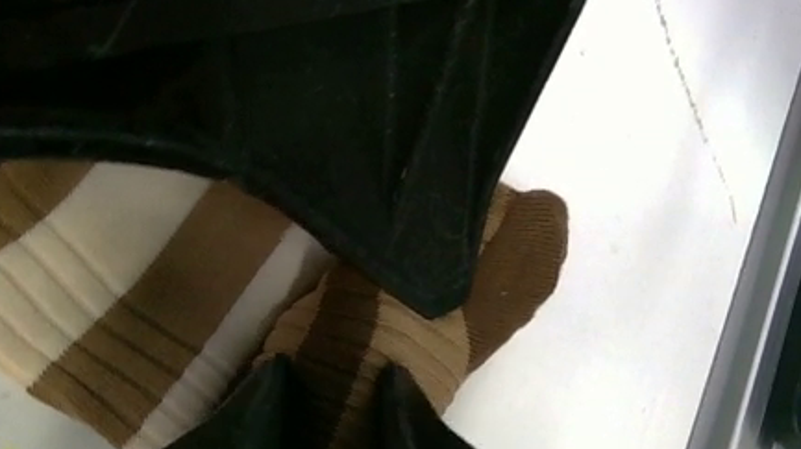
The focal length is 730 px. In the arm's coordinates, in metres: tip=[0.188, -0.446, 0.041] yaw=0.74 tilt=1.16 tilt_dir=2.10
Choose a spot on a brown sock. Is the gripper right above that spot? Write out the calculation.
Brown sock: at (345, 329)
Spot straight below the gripper: (336, 378)
Offset right in the image ≈ 0.001 m
Offset up in the image ≈ 0.010 m
Image right, in the arm's axes = (cos(yaw), sin(yaw)) = (cos(0.74), sin(0.74)) = (0.738, 0.674)
Image up, in the arm's axes = (-sin(yaw), cos(yaw)) = (-0.674, 0.738)
Move = offset right × image right + offset up × image up = 0.001 × (0.738, 0.674) + 0.010 × (-0.674, 0.738) = (-0.006, 0.008) m
New position = tip + move = (0.188, -0.446) + (-0.006, 0.008) = (0.182, -0.438) m
Length of the move = √((-0.006)² + 0.008²) = 0.010 m
Lined up (within 0.02 m)? 0.010 < 0.02, so yes
